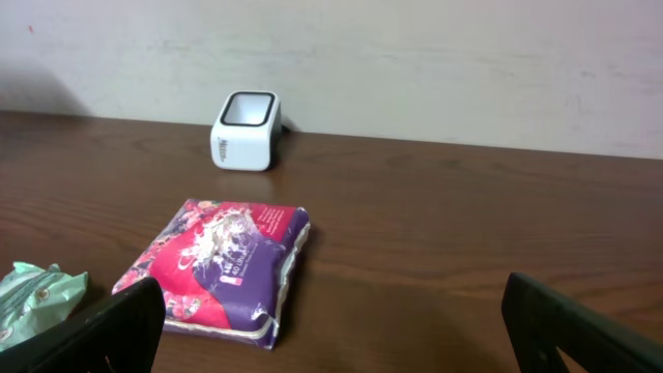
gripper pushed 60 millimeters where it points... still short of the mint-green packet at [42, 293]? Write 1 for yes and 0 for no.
1
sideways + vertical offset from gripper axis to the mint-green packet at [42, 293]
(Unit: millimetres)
left by 222 millimeters, then down by 113 millimeters
